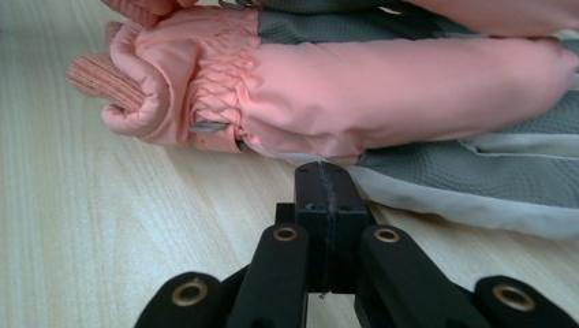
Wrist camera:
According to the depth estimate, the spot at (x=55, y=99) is 173 millimeters from the camera.
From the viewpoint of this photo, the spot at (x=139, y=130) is 101 millimeters away.
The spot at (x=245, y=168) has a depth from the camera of 136 millimeters.
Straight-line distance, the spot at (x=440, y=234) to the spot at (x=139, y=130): 112 millimeters.
